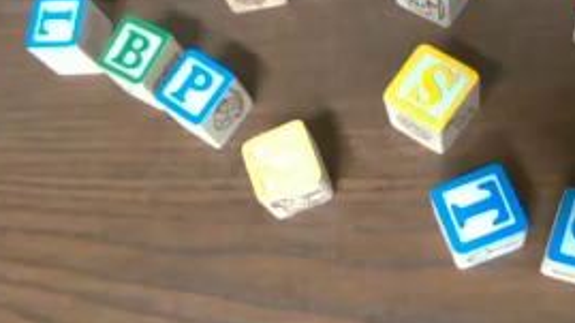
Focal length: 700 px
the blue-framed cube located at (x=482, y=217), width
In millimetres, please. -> Close to 30 millimetres.
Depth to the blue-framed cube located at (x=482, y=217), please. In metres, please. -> I'd say 0.273 metres.
